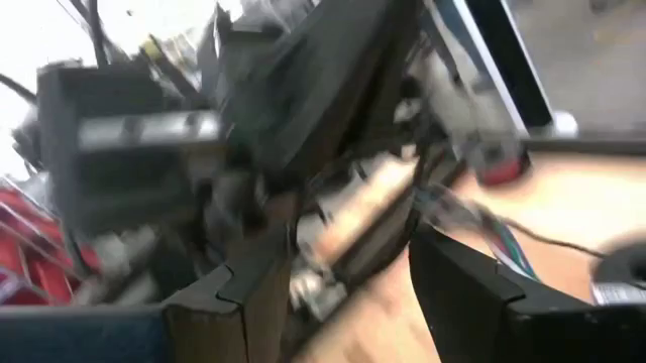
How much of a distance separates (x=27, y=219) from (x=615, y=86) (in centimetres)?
319.5

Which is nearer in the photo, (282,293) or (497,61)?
(282,293)

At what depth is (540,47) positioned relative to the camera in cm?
218.8

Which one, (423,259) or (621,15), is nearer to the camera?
(423,259)

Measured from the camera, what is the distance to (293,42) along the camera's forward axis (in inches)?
4.72

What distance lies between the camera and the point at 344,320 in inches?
15.89

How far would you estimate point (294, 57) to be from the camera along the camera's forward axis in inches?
4.75

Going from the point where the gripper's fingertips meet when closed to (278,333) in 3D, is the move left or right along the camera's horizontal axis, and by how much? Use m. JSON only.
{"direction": "left", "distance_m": 0.022}

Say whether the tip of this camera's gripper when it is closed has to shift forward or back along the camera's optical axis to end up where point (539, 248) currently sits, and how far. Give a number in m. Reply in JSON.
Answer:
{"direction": "forward", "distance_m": 0.204}

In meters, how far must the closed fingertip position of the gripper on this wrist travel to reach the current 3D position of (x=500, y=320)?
0.055

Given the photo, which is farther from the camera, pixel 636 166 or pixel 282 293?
pixel 636 166

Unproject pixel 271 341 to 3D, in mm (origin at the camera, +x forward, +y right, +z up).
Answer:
(80, -12, -39)

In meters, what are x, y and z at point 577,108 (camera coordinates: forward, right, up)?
(1.576, 1.260, 0.361)

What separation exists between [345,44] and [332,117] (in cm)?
2.5

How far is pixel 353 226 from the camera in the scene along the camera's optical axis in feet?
1.785

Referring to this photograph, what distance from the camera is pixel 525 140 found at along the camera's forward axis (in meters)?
0.413

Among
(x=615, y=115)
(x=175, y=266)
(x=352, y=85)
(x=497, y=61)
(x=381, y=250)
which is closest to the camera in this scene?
(x=352, y=85)

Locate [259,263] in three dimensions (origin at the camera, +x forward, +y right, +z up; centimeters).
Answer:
(7.3, -1.4, -1.8)

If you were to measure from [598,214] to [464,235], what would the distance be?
0.407 ft

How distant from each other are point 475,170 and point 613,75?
1744 millimetres

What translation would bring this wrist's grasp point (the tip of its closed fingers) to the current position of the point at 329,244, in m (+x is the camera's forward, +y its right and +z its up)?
(0.439, 0.005, -0.086)

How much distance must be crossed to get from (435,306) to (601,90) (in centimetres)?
204.4

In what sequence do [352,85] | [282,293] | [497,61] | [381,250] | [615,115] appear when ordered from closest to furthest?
1. [282,293]
2. [352,85]
3. [381,250]
4. [615,115]
5. [497,61]

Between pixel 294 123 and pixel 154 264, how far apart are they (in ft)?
2.151

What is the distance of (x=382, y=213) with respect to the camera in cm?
50.7

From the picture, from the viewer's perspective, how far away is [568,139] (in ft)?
1.209

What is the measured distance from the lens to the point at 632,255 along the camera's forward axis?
23.0 cm
